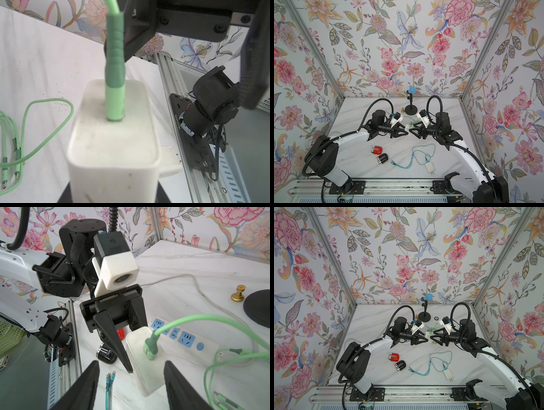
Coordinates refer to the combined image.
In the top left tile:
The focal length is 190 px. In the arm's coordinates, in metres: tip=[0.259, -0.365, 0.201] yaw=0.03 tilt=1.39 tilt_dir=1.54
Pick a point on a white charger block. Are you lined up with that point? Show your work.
White charger block: pixel (113, 149)
Going straight down, the gripper lands at: (114, 185)
Error right in the picture ≈ -0.016 m
Error up in the picture ≈ -0.010 m (measured parallel to the ground, though from here the point appears above the landing spot)
Picture right, in the arm's axes = (cos(yaw), sin(yaw)) = (cos(0.03), sin(0.03)) = (1.000, 0.030)
Picture up, in the arm's axes = (-sin(yaw), cos(yaw)) = (-0.030, 1.000)
Move = error right × picture right + error up × picture up = -0.016 × (1.000, 0.030) + (-0.010) × (-0.030, 1.000) = (-0.016, -0.010) m
New position = tip + move = (0.259, -0.365) + (-0.016, -0.010) = (0.243, -0.375) m
Distance to move = √((-0.016)² + (-0.010)²) = 0.019 m
Lined up (within 0.02 m)? 0.019 < 0.02, so yes
